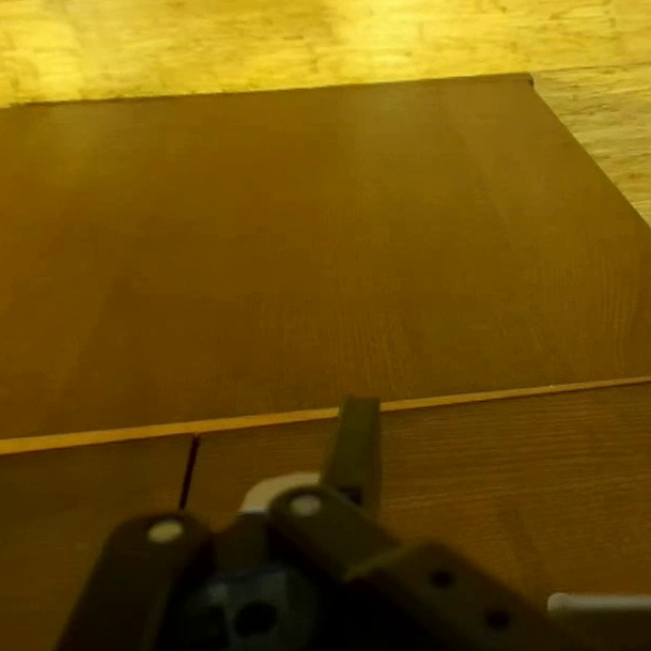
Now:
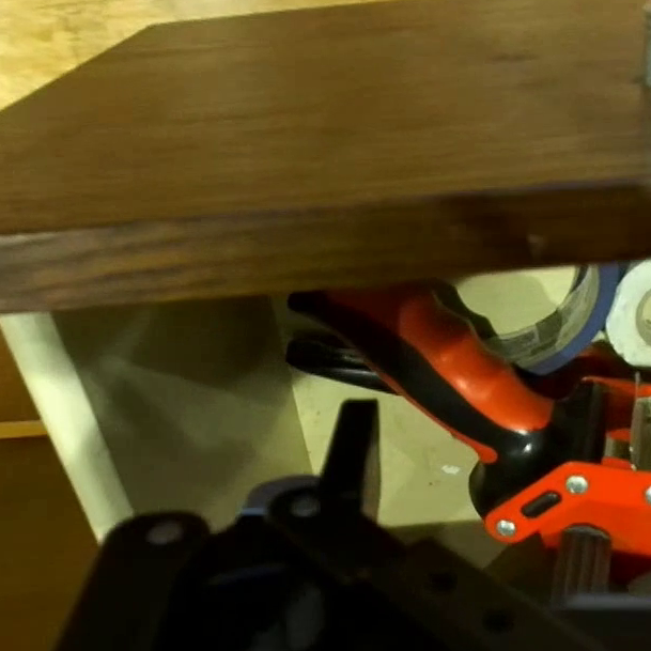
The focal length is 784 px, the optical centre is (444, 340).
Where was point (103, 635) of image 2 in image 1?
on the gripper
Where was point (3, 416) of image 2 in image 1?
out of view
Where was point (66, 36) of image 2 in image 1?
out of view
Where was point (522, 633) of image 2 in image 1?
on the gripper
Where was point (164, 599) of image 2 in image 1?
on the gripper
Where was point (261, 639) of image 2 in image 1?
on the gripper
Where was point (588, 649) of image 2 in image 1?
on the gripper
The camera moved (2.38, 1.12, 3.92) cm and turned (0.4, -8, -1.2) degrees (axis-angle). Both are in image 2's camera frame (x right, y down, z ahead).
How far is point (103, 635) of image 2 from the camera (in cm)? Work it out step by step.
In image 1: it moves with the camera, so can't triangulate
Depth ≈ 8.9 cm
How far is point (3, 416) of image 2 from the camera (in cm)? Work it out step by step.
In image 1: out of view, so can't triangulate
Depth ≈ 45.3 cm
